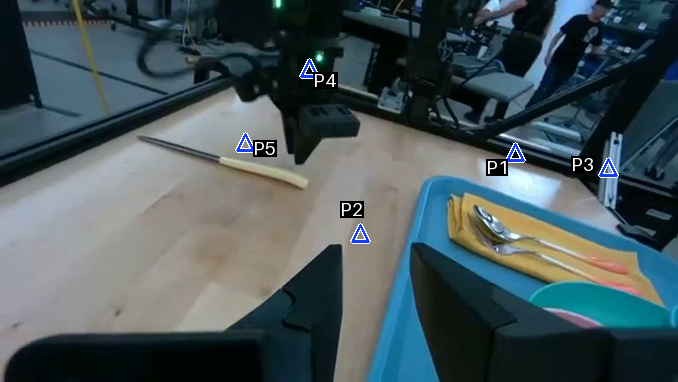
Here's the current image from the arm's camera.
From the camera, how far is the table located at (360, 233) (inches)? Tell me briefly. 14.1 in.
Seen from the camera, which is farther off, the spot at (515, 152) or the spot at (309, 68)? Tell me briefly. The spot at (515, 152) is deeper.
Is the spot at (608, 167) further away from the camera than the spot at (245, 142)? yep
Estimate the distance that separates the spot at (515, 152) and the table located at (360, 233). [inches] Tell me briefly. Around 19.6 in.
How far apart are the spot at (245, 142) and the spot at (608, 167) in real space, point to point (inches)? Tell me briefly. About 25.4 in apart.
